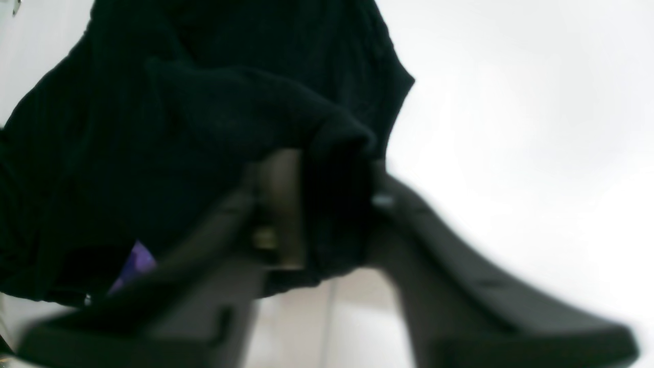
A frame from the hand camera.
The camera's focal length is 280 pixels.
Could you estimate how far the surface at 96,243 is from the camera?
216 mm

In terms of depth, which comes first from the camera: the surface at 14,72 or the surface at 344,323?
the surface at 344,323

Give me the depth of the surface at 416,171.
137 mm

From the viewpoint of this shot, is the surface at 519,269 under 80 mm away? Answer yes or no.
no

